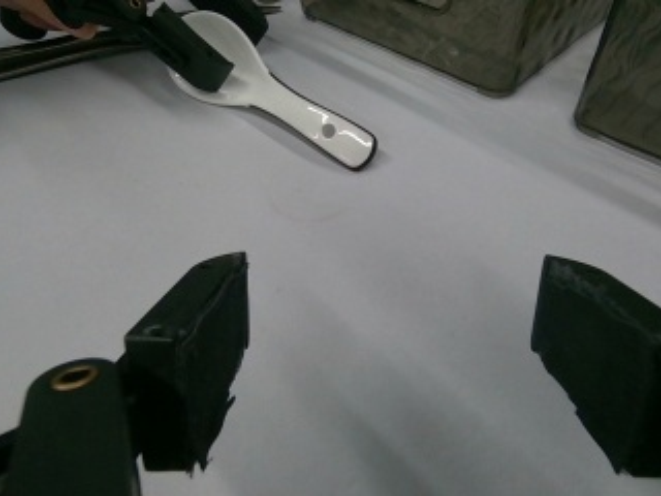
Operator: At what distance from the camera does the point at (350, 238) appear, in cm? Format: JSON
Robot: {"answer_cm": 16.8}
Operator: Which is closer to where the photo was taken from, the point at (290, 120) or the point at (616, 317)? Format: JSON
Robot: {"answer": "point at (616, 317)"}
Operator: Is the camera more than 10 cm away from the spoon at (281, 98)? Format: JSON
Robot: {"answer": true}
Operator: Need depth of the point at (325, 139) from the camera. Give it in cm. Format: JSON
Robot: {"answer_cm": 19.9}
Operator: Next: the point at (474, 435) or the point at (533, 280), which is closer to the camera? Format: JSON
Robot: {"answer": "point at (474, 435)"}
